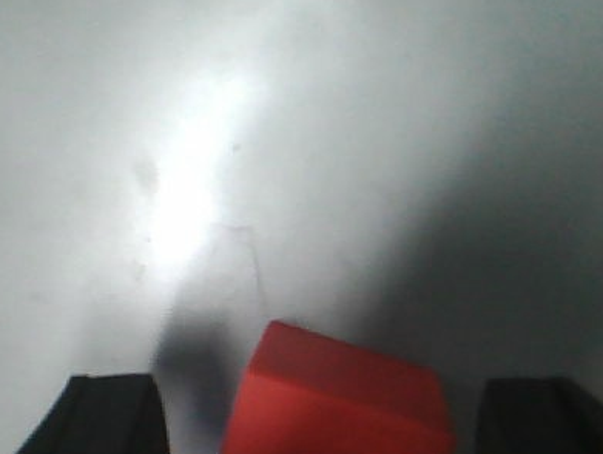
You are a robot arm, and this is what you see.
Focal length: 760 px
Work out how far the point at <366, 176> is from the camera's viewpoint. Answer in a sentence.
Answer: The point at <366, 176> lies at roughly 6.0 inches from the camera.
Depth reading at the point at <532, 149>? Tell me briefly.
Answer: The camera depth at the point at <532, 149> is 5.9 inches.
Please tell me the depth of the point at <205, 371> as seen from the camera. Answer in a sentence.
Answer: The z-distance from the camera to the point at <205, 371> is 6.1 inches.
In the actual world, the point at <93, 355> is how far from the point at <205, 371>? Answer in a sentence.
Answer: The estimated distance from the point at <205, 371> to the point at <93, 355> is 0.9 inches.
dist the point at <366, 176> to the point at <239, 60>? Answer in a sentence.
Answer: The estimated distance from the point at <239, 60> to the point at <366, 176> is 1.4 inches.
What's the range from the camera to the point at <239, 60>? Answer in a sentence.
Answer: From where the picture was taken, the point at <239, 60> is about 6.1 inches away.
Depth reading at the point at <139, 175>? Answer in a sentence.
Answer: The camera is separated from the point at <139, 175> by 6.2 inches.
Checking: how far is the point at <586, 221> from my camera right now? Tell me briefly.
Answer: The point at <586, 221> is at a depth of 5.8 inches.
